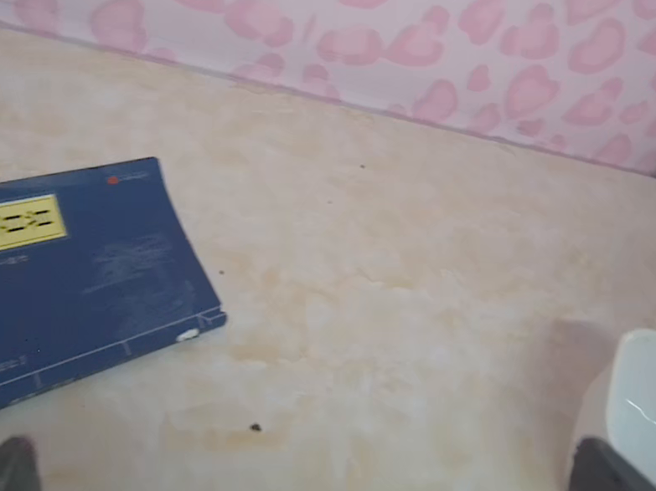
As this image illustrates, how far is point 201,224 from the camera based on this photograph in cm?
42.8

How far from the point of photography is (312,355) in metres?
0.396

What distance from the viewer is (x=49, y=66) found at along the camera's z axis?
0.469 m

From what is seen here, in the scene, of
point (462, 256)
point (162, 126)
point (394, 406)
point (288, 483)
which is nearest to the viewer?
point (288, 483)

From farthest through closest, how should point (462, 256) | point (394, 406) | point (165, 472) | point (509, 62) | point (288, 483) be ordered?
point (509, 62), point (462, 256), point (394, 406), point (288, 483), point (165, 472)

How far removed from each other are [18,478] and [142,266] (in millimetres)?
286

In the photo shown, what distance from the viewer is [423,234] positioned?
1.736 feet

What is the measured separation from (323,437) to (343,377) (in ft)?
0.140

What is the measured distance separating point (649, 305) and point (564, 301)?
4.68 inches

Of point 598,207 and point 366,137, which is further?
point 598,207

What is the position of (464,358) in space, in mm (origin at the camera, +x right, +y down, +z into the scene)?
(101, 75, 450)

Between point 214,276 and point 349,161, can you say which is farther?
point 349,161

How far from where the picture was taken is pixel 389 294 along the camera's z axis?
1.513 feet

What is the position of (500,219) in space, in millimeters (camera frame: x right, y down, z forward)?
(175, -29, 593)

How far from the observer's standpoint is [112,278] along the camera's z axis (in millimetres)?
354

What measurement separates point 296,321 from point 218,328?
0.057 m

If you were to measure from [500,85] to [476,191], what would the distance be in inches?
6.43

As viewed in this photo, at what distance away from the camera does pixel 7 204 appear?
1.130 ft

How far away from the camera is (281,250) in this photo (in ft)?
1.454

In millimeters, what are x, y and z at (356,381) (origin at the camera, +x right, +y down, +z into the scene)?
(17, 81, 396)

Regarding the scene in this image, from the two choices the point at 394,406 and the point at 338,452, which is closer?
the point at 338,452

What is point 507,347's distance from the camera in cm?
47.6

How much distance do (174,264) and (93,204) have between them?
6.7 cm
